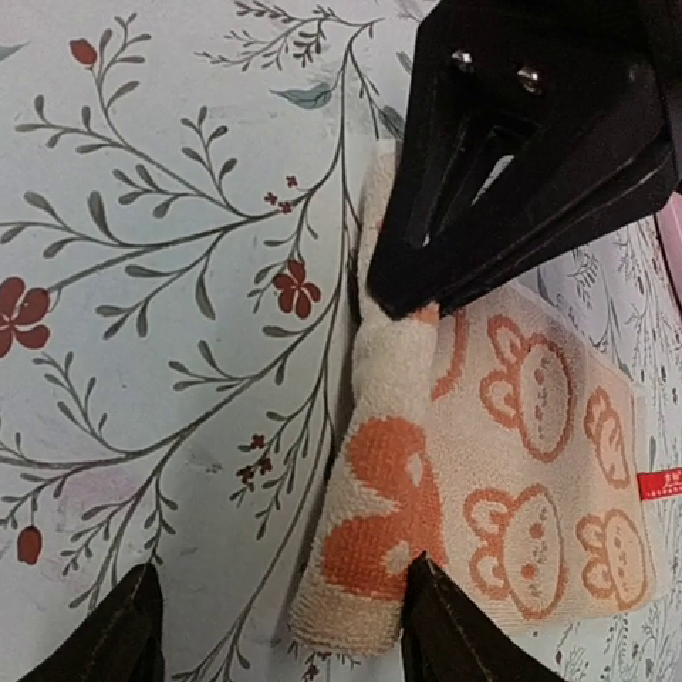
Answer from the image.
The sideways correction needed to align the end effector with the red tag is 21.3 cm right.
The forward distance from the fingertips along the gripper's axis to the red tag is 7.5 cm.
